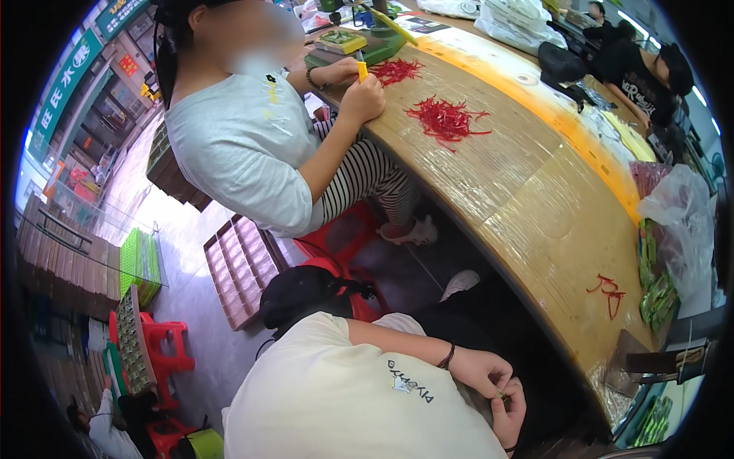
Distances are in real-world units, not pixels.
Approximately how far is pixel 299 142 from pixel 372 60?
1.047 ft

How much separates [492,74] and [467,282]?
69.2 centimetres

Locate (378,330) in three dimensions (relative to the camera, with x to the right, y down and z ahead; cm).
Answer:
(0.4, 14.9, 35.8)

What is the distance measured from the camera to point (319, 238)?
867 millimetres

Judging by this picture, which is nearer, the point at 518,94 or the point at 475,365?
the point at 475,365

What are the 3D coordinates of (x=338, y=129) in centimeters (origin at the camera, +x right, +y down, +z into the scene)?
(-7.1, -20.5, 40.9)

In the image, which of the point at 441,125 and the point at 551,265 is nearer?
the point at 551,265

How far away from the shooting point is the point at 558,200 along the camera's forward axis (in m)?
0.311

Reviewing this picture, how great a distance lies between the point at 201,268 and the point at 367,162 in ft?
5.090

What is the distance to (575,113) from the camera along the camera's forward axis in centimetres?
36.1

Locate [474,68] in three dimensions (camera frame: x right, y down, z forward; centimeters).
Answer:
(25.3, -44.0, 45.3)

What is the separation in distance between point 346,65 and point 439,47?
0.334 meters

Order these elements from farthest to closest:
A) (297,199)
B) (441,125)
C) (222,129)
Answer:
1. (297,199)
2. (441,125)
3. (222,129)

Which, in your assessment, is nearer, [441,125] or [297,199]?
[441,125]

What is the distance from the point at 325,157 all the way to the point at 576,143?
540 mm

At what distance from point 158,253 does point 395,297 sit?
241.9cm

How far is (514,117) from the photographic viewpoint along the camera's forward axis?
38.0 centimetres

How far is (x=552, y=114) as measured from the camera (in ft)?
1.213

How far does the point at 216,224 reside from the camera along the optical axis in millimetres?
1514

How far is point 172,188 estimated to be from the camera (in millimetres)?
632

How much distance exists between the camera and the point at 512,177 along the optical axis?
339mm

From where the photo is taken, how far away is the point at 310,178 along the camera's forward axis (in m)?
0.430

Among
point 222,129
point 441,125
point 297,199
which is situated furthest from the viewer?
point 297,199
